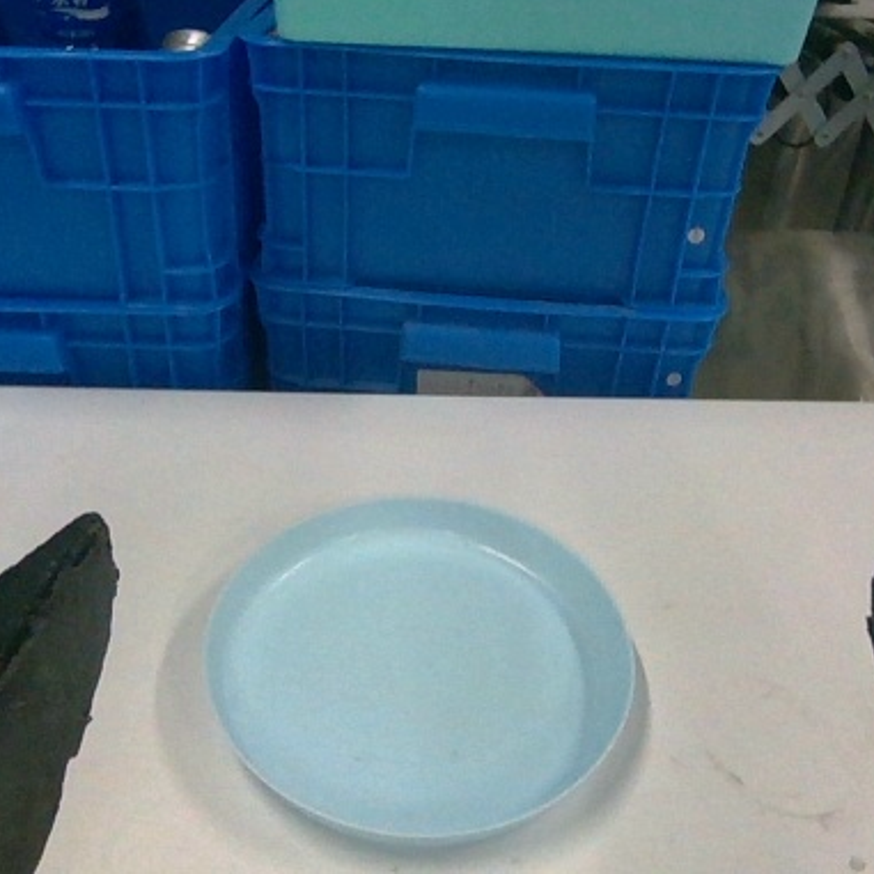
> What's the left/right, up/down, in/out move that gets the jaws onto the blue tray at <425, 666>?
A: left 3 millimeters, up 257 millimeters and forward 205 millimeters
B: left 3 millimeters, down 257 millimeters and forward 205 millimeters
B: left 3 millimeters, down 257 millimeters and forward 205 millimeters
